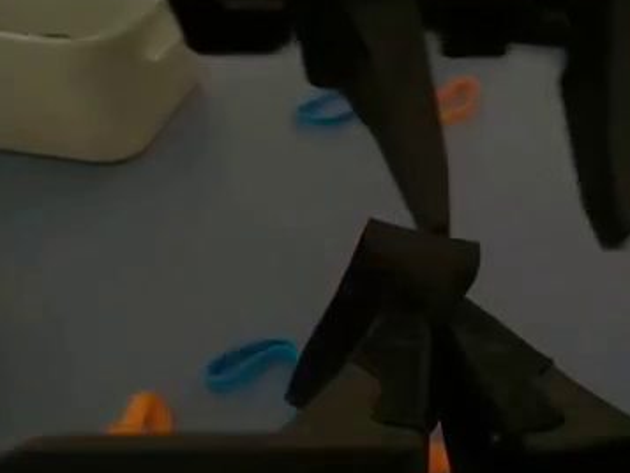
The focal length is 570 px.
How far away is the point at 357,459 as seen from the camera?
0.035 m

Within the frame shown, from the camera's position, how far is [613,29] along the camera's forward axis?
12.0cm

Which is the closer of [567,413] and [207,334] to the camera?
[567,413]

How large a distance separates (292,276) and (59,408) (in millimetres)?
111

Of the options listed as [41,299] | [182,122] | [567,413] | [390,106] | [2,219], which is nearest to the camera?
[567,413]

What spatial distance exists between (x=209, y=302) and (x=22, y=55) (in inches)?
6.25

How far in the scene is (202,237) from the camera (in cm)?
30.7

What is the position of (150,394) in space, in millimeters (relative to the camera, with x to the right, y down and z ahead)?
(-61, 59, 225)

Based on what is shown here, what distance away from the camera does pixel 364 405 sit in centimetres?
6.4

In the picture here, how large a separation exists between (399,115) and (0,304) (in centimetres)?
23.1

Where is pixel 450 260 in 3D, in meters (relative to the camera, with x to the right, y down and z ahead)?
(0.025, 0.004, 0.101)

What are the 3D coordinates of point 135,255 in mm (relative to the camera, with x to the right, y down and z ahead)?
(-89, 9, 300)

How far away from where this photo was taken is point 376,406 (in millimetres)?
64

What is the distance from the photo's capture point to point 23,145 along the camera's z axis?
0.354 m

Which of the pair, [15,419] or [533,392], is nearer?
[533,392]

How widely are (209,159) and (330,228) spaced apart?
0.318ft

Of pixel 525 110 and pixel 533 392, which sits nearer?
pixel 533 392

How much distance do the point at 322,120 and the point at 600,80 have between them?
26.8 centimetres

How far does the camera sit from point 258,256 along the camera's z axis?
296 mm

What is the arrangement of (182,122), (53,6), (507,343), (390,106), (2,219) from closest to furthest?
(507,343), (390,106), (2,219), (182,122), (53,6)

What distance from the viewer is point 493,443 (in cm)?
6.8

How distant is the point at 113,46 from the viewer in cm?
30.4

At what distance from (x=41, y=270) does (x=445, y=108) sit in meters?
0.269
